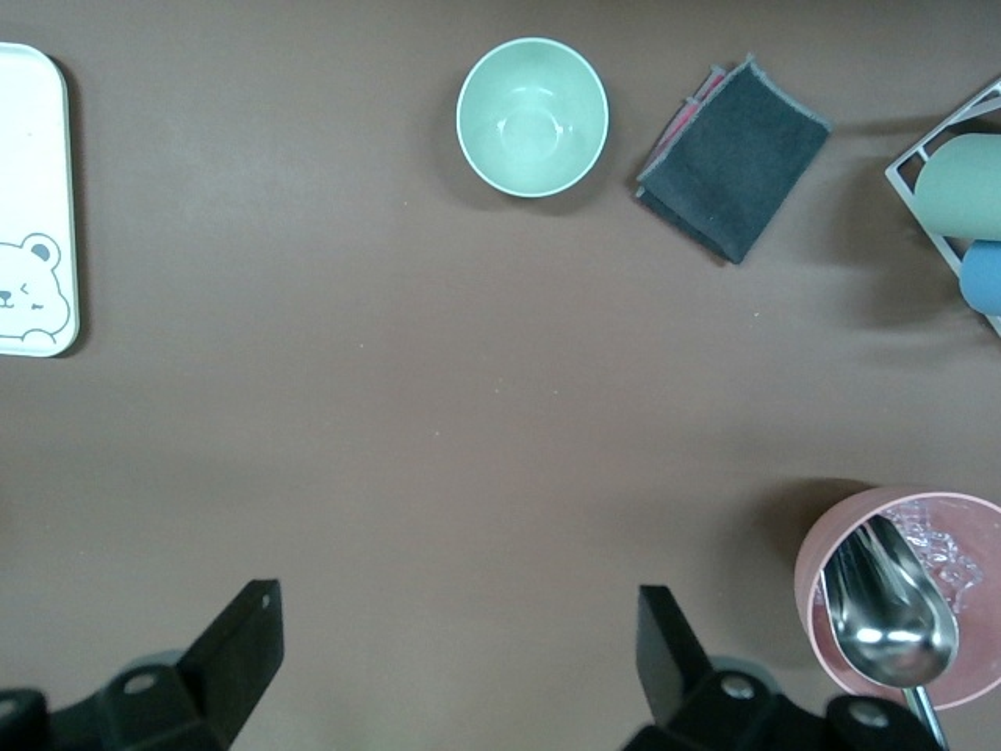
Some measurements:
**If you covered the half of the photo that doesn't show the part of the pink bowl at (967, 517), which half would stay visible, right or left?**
right

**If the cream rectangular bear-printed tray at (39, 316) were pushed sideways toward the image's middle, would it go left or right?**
right

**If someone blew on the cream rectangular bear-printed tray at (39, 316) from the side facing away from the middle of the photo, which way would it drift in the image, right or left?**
right

